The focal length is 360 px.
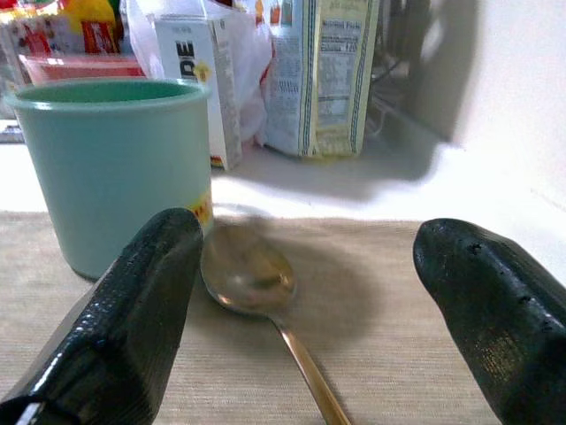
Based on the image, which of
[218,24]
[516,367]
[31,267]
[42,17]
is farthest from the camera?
[42,17]

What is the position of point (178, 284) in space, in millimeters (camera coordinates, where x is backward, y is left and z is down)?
(-79, 24, 17)

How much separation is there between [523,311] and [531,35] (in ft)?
0.62

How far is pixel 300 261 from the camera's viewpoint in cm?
17.1

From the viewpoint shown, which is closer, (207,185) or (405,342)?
(405,342)

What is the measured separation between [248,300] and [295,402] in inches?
1.75

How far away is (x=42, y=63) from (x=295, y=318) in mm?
280

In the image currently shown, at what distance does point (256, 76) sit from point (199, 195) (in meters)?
0.15

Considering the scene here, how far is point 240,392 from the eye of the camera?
0.11 metres

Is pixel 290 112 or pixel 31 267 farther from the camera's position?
pixel 290 112

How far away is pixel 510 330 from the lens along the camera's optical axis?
65 millimetres

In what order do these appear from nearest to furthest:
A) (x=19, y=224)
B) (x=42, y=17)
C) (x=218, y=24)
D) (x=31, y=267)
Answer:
(x=31, y=267) → (x=19, y=224) → (x=218, y=24) → (x=42, y=17)

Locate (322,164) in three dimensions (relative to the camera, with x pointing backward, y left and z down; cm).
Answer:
(-30.6, -3.3, -3.8)

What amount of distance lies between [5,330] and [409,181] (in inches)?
9.86

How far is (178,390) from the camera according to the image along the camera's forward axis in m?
0.11

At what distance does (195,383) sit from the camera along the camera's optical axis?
11.1cm

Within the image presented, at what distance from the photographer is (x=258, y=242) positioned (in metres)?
0.18

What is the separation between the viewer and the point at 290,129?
30.3 centimetres

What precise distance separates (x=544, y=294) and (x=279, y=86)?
26.5 centimetres

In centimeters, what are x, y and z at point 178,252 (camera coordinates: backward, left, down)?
(-7.9, 2.4, 1.0)

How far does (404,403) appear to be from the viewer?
10.6cm

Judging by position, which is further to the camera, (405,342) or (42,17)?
(42,17)

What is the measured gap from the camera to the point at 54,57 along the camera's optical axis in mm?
348
